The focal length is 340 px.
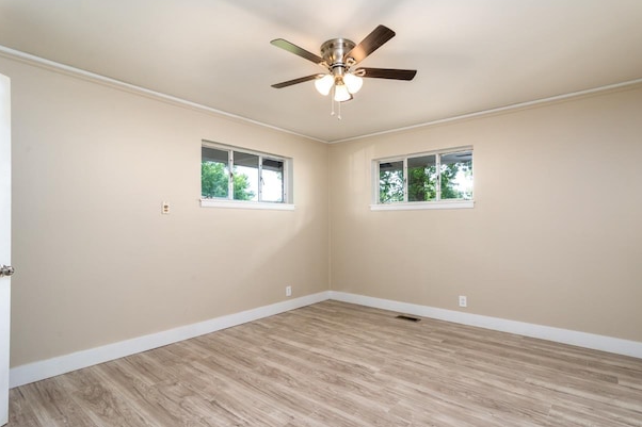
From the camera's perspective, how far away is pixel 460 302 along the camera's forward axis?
4025mm

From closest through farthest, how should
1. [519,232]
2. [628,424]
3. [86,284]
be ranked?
[628,424] → [86,284] → [519,232]

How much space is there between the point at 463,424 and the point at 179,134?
351cm

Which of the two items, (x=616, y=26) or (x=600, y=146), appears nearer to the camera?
(x=616, y=26)

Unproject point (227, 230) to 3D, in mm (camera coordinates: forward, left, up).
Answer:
(3969, 1092, -201)

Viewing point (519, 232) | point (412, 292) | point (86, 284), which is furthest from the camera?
point (412, 292)

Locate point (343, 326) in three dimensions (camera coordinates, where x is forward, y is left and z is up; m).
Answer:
(3.94, -0.27, -1.33)

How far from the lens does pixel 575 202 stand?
3.31 meters

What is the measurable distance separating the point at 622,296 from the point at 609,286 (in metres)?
0.12

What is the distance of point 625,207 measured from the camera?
3.06 m

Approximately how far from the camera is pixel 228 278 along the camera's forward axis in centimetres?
395

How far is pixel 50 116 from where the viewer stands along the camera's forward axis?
2750 millimetres

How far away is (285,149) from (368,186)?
131cm

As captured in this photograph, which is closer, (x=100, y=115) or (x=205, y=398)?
(x=205, y=398)

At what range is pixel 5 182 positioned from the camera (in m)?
2.12

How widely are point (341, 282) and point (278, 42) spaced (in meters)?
3.94

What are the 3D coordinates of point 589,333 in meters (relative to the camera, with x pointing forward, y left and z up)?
(3.20, -2.61, -1.17)

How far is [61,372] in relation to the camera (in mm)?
2725

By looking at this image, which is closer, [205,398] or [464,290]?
[205,398]

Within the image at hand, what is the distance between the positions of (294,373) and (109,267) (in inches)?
73.9

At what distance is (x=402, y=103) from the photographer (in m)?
3.62

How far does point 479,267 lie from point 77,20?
4.23m

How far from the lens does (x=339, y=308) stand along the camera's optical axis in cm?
477
